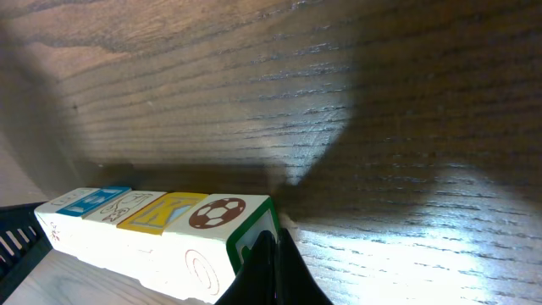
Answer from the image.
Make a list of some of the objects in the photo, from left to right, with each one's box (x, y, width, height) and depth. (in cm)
1. black plastic basket: [0, 202, 52, 101], 16.4 cm
2. white toy block: [34, 188, 65, 67], 14.5 cm
3. white toy block: [157, 194, 122, 108], 8.5 cm

